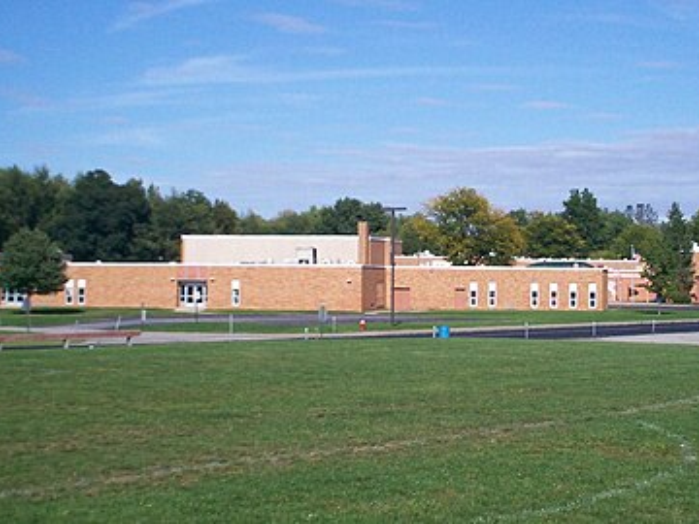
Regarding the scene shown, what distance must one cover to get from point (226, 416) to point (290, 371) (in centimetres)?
958

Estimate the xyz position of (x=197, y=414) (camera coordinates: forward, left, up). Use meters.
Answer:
(20.67, 2.52, -2.54)

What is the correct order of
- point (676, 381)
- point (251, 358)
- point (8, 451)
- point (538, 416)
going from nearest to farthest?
1. point (8, 451)
2. point (538, 416)
3. point (676, 381)
4. point (251, 358)

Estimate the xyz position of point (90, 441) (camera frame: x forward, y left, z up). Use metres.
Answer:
(17.23, 3.55, -2.47)

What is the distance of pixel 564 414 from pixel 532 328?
41875mm

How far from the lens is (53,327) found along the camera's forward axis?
211 feet

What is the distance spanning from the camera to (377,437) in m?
18.0

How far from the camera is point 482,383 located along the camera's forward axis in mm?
27329

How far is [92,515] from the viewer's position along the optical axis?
12228mm

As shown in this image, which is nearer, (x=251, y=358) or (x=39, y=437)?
(x=39, y=437)

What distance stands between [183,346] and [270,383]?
1516 cm

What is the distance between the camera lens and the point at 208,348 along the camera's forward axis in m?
39.7

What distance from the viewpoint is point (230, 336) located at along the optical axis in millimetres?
52845

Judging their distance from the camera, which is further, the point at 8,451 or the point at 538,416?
the point at 538,416

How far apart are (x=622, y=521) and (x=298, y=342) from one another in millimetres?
33174

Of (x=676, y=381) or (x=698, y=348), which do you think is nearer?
(x=676, y=381)

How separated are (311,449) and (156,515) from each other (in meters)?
4.66

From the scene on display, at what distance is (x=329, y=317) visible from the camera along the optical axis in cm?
7802

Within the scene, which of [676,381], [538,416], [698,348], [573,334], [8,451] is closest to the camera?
[8,451]

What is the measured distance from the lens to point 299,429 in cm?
1871

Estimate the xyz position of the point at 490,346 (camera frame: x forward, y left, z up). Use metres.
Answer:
(42.49, -4.91, -2.95)

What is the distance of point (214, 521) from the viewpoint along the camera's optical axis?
39.3 ft

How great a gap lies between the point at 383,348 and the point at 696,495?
27597mm
